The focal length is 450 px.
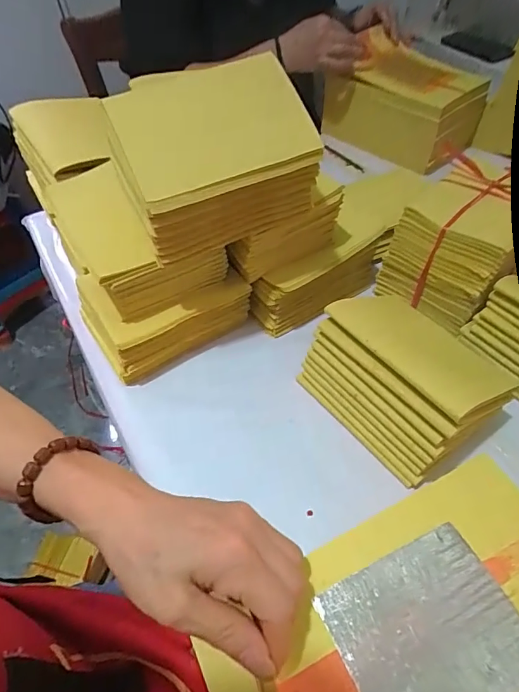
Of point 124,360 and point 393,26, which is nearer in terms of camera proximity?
point 124,360

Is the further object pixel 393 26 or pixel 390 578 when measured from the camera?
pixel 393 26

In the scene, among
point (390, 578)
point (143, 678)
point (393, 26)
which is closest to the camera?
point (390, 578)

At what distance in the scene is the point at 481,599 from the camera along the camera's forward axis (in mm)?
266

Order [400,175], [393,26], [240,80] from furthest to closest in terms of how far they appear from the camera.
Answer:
[393,26]
[400,175]
[240,80]

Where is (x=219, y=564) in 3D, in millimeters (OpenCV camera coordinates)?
(-19, 103, 209)

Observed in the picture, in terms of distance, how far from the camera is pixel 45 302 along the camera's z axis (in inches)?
66.75

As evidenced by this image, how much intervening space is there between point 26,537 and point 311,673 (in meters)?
1.310

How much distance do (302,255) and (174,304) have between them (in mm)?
156

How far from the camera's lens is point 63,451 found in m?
0.262

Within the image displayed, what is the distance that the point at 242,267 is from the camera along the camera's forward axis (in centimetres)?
46.8

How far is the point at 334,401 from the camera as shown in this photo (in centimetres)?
46.5

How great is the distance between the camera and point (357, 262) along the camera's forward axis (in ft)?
1.786

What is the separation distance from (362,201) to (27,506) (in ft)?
2.124

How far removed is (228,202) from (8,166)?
4.061 ft

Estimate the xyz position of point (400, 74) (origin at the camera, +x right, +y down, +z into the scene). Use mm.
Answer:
(253, -486, 798)

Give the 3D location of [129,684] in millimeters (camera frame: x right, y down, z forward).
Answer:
(-119, 310, 407)

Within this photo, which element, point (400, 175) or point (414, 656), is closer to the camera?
point (414, 656)

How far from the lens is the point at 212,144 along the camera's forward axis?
22.65 inches

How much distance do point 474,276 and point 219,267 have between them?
0.268 m

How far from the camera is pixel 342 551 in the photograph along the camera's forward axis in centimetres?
28.2

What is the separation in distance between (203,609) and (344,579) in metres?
0.101

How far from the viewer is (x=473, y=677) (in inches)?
9.47
